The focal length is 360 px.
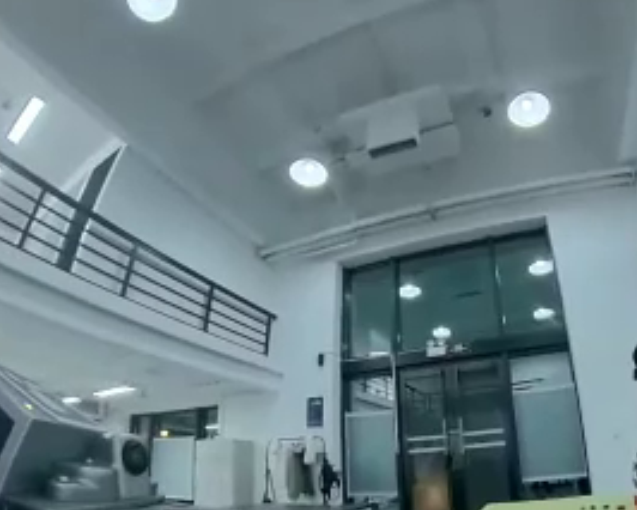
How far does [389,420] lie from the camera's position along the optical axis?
15.439 ft

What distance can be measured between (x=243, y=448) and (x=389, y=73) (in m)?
5.55

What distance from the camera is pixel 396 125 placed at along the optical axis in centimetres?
436.7

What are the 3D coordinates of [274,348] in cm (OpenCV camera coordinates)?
(-75.6, 146.9, 603.6)

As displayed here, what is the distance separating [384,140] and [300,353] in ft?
10.83

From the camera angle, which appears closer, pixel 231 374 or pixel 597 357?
pixel 597 357

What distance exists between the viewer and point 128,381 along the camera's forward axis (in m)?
5.80

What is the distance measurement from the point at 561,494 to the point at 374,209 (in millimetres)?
4852

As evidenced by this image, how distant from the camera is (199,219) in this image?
5.80 metres

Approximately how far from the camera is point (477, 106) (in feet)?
14.51

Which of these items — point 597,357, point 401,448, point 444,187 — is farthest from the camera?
point 444,187

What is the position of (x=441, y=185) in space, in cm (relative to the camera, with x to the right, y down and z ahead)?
(171.2, -106.7, 523.4)

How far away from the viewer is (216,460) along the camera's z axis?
5254mm

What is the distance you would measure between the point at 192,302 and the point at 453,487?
418.3cm

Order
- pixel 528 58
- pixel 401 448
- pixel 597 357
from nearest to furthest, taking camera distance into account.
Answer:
pixel 597 357 < pixel 528 58 < pixel 401 448

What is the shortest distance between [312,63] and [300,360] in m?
4.04

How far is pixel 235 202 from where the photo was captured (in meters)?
6.25

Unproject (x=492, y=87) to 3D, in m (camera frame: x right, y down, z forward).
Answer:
(1.942, -2.183, 4.185)

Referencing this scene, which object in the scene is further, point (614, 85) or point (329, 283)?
point (329, 283)

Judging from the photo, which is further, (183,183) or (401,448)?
(183,183)

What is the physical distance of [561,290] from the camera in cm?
383.4

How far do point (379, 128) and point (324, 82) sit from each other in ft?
3.10

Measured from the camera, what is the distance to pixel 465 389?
14.002 ft
